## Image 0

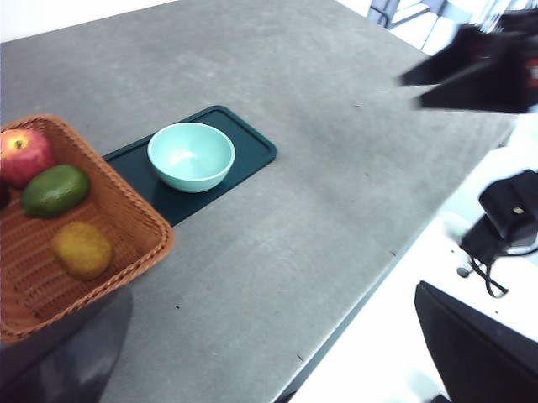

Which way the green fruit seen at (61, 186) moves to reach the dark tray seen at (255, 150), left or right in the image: right.
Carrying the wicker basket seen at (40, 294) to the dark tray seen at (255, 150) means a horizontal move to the right in the frame.
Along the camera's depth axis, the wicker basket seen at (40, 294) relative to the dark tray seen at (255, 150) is closer.
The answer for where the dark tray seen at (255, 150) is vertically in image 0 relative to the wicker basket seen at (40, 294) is up.
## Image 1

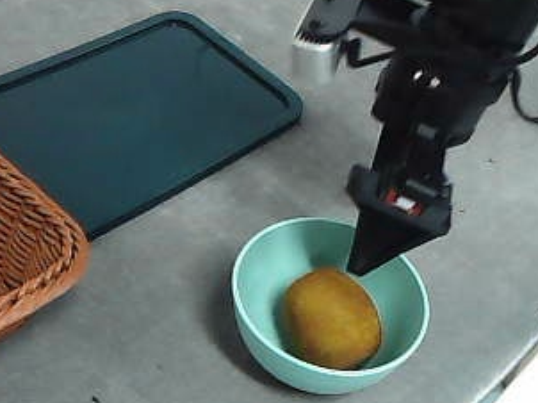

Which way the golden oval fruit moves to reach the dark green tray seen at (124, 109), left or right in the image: left.
